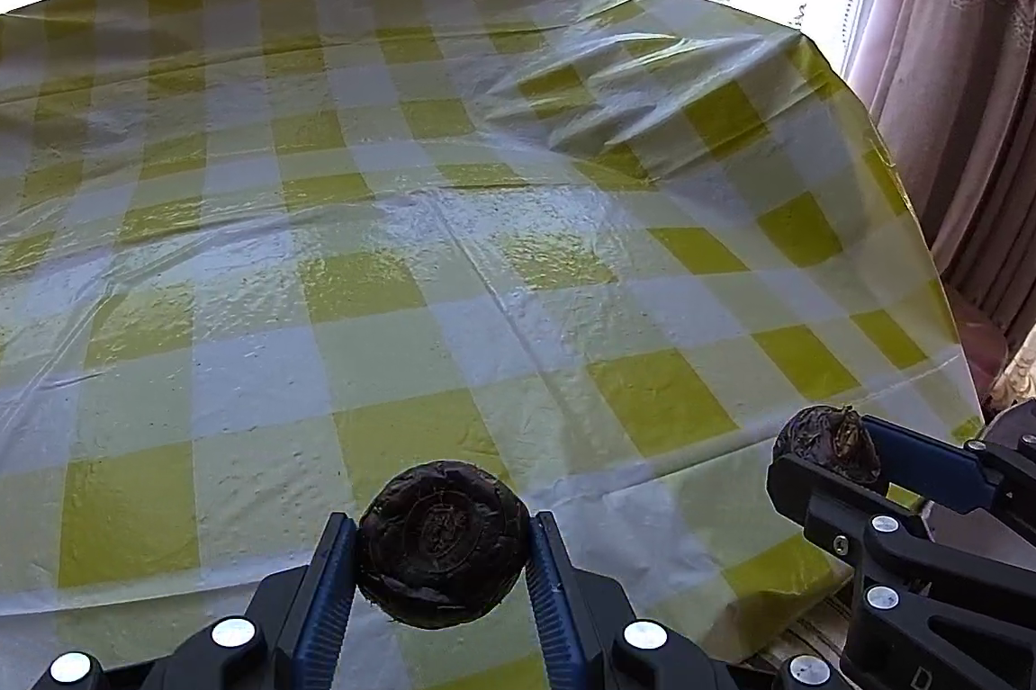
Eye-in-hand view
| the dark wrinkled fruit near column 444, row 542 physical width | 1.4 in |
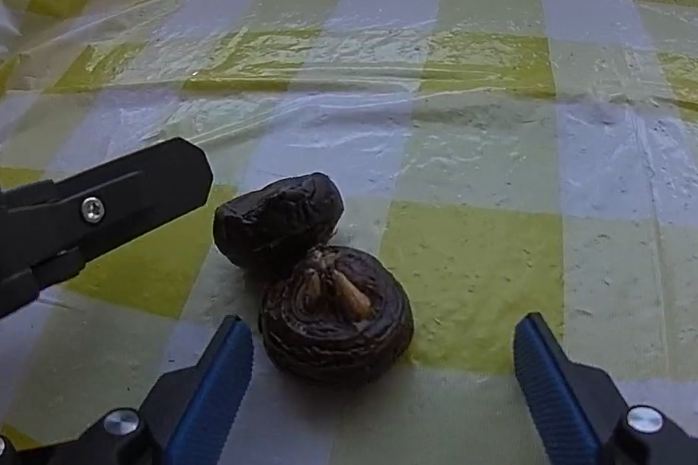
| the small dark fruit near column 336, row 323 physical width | 1.5 in |
